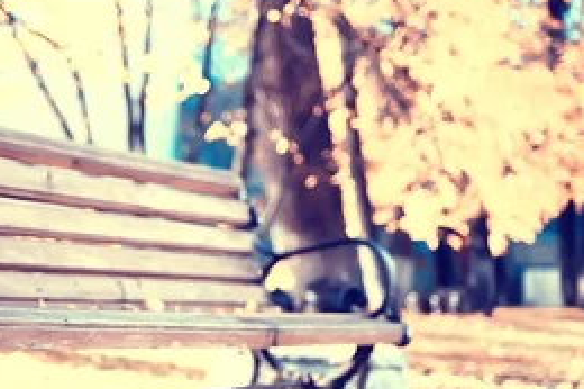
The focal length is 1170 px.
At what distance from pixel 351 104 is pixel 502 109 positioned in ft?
8.13

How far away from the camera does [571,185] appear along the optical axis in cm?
1803

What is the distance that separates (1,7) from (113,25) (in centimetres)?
120

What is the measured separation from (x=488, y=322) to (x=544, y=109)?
460 cm

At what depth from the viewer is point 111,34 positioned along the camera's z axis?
1025cm

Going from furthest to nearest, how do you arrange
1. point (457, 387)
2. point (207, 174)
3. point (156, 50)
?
1. point (156, 50)
2. point (457, 387)
3. point (207, 174)

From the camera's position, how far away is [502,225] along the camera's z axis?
16831mm

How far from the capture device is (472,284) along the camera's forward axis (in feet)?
83.0

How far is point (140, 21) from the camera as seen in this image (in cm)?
1039

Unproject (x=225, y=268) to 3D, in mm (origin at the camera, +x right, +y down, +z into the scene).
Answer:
(-297, 331, 5200)

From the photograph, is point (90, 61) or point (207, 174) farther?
point (90, 61)

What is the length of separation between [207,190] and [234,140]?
6024mm

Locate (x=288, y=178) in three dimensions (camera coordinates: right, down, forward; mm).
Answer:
(-32, -129, 9620)

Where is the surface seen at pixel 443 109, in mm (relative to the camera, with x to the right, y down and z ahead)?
(1784, -1012, 14150)

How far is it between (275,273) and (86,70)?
3480 mm

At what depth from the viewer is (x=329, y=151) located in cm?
967

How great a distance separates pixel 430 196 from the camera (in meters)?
16.3

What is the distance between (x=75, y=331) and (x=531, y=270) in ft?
131

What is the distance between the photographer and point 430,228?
16156mm

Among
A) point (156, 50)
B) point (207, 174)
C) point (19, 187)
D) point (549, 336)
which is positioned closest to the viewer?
point (19, 187)

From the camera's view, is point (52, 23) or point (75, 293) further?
point (52, 23)

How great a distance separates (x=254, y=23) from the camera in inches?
369

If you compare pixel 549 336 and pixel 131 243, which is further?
pixel 549 336
